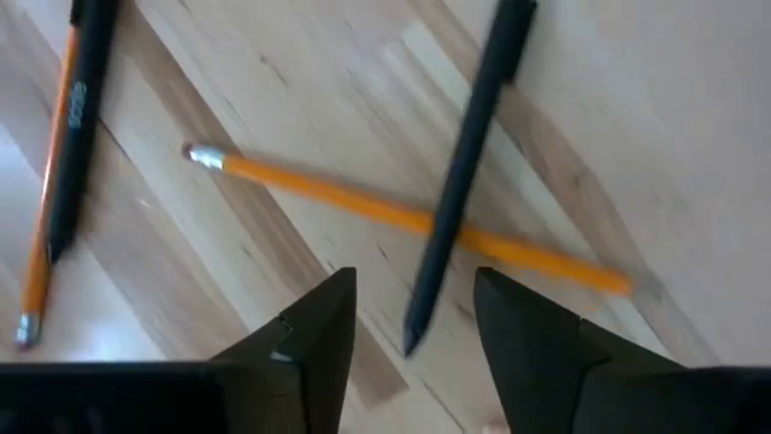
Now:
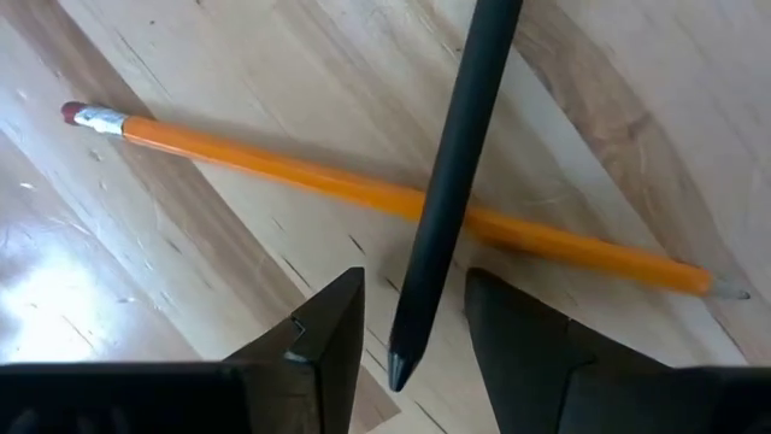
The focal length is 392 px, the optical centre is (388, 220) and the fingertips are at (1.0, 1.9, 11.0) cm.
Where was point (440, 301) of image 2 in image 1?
[441, 296]
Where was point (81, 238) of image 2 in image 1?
[177, 244]
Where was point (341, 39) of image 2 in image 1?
[380, 110]
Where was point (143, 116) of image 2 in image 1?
[235, 153]
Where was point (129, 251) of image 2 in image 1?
[212, 255]
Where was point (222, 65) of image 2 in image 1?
[294, 122]
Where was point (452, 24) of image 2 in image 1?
[454, 103]
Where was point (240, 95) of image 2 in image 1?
[306, 143]
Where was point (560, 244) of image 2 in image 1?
[527, 253]
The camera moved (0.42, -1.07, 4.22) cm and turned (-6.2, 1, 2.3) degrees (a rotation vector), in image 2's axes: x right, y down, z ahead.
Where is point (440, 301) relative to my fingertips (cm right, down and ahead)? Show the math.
Match in image 1: (441, 296)
Lens distortion: small
Corrected for the turn = (441, 296) rotated by (6.2, -1, -2.3) degrees = (435, 251)
Disparity in y = 251 - 301 = -50 px
Pixels from centre = 251 - 220 = 31 px
Depth = (focal length · move down - pixels from centre · move ahead) / disparity = (392 · (-1.07) - 31 · 4.22) / (-50) = (-419.44 - 130.82) / (-50) = -550.26 / (-50) = 11.0 cm
Right of the camera = (x - centre x) · depth / focal length = (440 - 388) · 11.0 / 392 = 1.5 cm
Down from the camera = (y - centre y) · depth / focal length = (301 - 220) · 11.0 / 392 = 2.3 cm
Offset = (right, down, depth) - fingertips = (1.5, 2.3, 11.0) - (1.0, 1.9, 11.0) = (0.5, 0.4, 0.0) cm
Between the fingers? yes
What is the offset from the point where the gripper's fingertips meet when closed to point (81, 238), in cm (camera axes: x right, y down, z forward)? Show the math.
Match in image 1: (177, 244)
Lens distortion: small
Corrected for the turn = (177, 244) rotated by (6.2, -1, -2.3) degrees = (169, 210)
Disparity in x = 169 - 81 = 88 px
Pixels from centre = 169 - 388 = -219 px
Depth = (focal length · move right - pixels from centre · move ahead) / disparity = (392 · 0.42 - (-219) · 4.22) / 88 = (164.64 - (-924.18)) / 88 = 1088.82 / 88 = 12.4 cm
Right of the camera ≈ -9.9 cm
Down from the camera ≈ 0.6 cm
Offset = (right, down, depth) - fingertips = (-9.9, 0.6, 12.4) - (1.0, 1.9, 11.0) = (-10.9, -1.3, 1.4) cm
Between the fingers? no
